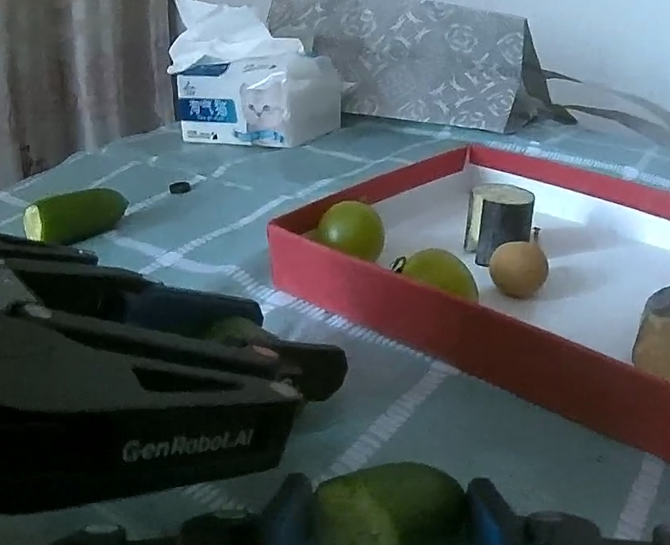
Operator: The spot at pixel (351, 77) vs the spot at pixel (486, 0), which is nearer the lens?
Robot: The spot at pixel (351, 77).
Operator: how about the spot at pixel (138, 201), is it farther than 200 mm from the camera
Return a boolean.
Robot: True
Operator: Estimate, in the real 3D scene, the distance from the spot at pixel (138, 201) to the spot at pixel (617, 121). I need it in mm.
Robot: 481 mm.
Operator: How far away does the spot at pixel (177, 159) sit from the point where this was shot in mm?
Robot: 512 mm.
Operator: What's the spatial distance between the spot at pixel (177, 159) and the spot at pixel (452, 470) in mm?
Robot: 412 mm.
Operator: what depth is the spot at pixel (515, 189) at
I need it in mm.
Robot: 306 mm.
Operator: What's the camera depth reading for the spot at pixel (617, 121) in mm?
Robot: 571 mm.
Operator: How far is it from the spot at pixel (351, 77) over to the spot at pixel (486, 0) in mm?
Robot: 351 mm.
